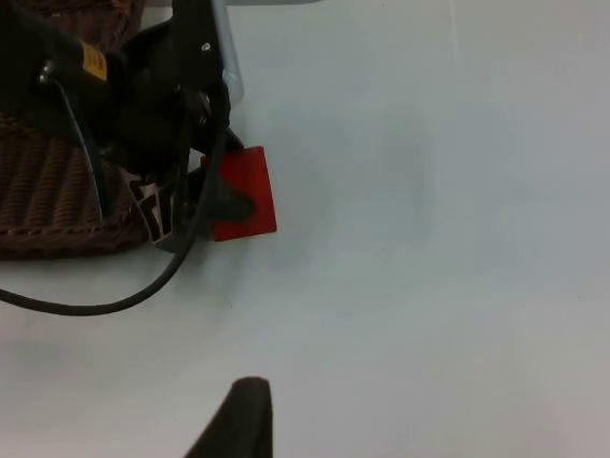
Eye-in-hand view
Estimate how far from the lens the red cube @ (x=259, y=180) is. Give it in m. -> 0.493 m
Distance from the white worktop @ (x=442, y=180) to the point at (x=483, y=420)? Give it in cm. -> 20.5 cm
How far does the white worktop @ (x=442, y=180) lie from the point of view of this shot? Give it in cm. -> 53.5 cm
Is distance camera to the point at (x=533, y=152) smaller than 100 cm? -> yes
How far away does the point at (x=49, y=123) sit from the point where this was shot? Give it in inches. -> 14.0 in
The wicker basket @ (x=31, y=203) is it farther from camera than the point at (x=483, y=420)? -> yes
